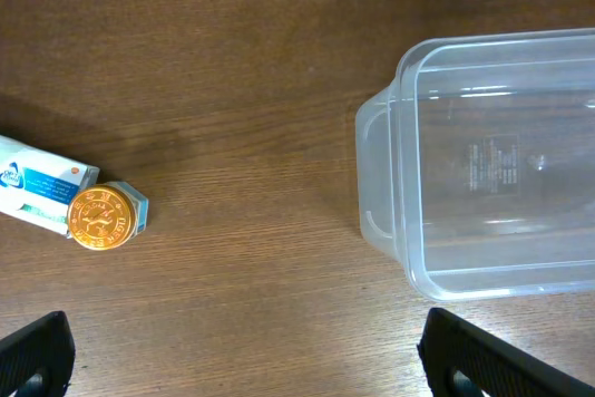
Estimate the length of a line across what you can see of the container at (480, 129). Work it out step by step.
Real size: about 13.1 cm
Edges: (478, 37), (492, 296)
Size in pixels = sqrt((492 - 478)^2 + (296 - 37)^2) = 259 px
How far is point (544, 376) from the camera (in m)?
0.061
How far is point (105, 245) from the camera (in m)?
0.217
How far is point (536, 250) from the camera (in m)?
0.292
